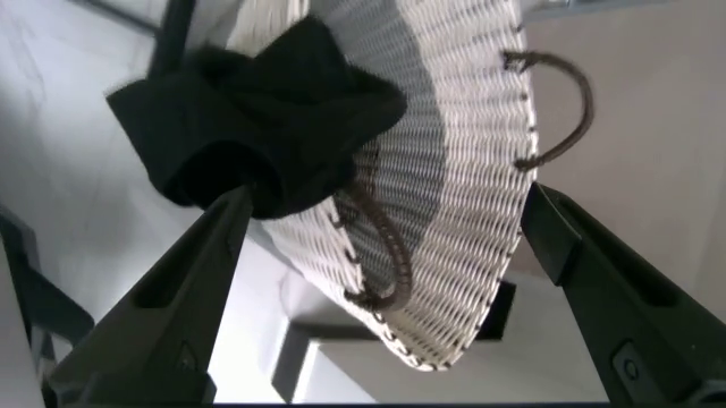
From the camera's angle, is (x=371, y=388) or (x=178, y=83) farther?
(x=371, y=388)

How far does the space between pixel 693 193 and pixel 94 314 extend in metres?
1.23

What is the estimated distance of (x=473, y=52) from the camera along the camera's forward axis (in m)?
0.45

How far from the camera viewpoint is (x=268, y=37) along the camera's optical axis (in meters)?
0.26

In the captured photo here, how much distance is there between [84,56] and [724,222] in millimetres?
1236

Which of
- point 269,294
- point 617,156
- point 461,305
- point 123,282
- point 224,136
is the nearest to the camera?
point 224,136

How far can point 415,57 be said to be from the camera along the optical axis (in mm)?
509

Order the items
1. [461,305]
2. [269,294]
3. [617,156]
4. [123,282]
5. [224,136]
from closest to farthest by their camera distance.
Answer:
1. [224,136]
2. [461,305]
3. [123,282]
4. [269,294]
5. [617,156]

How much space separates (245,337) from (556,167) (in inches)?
35.56

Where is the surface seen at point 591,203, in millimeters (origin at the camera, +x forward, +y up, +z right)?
(942, 7, 597)

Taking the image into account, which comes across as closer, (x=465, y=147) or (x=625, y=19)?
(x=465, y=147)

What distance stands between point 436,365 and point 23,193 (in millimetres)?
606

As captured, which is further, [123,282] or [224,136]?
[123,282]

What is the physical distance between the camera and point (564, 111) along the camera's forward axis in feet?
3.34

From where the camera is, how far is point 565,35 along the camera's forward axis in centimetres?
104.8

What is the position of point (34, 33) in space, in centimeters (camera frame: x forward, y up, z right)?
(48.5, 23.2, -43.7)

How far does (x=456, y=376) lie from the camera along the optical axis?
802 millimetres

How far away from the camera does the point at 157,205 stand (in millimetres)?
615

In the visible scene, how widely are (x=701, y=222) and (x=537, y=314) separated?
0.53 m

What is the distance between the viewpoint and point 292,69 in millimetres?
235

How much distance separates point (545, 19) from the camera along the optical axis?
109.5cm

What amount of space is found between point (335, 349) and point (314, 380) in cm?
6.9

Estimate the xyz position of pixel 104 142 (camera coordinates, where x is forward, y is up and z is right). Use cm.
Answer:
(55.5, 9.8, -39.1)
